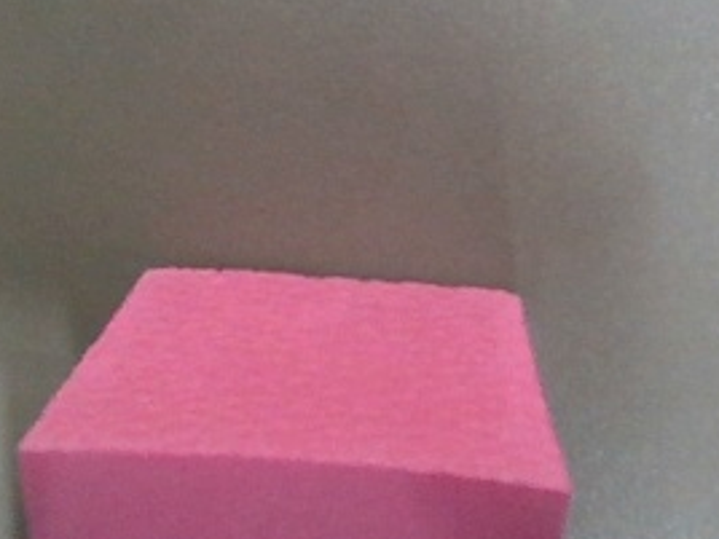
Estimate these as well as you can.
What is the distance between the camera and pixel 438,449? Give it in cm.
Depth: 11.3cm.

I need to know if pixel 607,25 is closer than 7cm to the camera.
No

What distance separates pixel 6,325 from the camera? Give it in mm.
Approximately 174mm.

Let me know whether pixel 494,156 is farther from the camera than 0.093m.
Yes

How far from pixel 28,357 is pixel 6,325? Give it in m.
Close to 0.006m.

